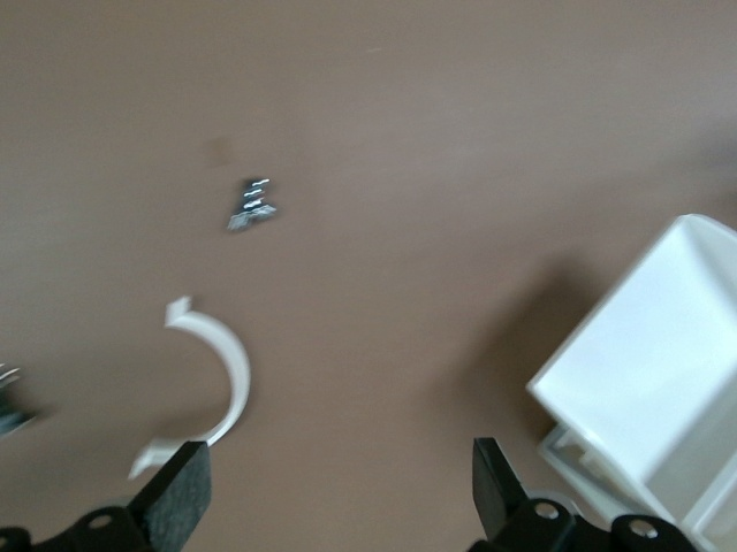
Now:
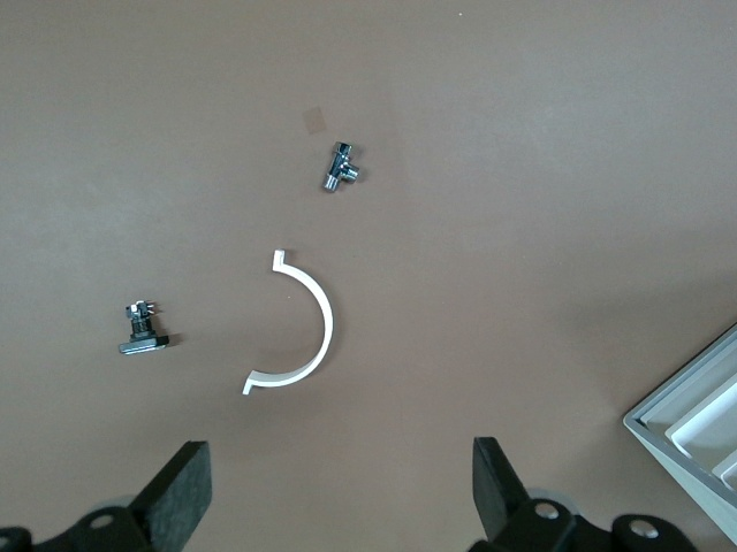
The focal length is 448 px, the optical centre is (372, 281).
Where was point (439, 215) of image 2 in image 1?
[357, 255]
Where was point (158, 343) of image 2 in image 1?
[18, 420]
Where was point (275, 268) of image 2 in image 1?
[174, 320]
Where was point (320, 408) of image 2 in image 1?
[232, 476]
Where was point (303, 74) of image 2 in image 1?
[203, 100]
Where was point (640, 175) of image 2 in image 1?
[542, 214]
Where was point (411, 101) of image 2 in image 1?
[324, 136]
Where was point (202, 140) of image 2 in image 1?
[75, 171]
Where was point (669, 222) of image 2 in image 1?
[567, 258]
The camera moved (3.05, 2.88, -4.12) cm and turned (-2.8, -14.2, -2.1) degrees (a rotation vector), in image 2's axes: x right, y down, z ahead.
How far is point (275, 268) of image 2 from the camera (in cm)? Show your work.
Match in image 1: (174, 320)
Lens distortion: small
With the camera's turn undone = (174, 320) rotated by (2.8, 14.2, 2.1) degrees = (295, 291)
Shift in y = 291 - 268 = 23 px
Pixels from centre = 291 - 281 = 10 px
Depth = (focal length * move down - pixels from centre * move ahead) / shift = (448 * 2.88 - 10 * (-4.12)) / 23 = (1290.24 - (-41.2)) / 23 = 1331.44 / 23 = 57.9 cm
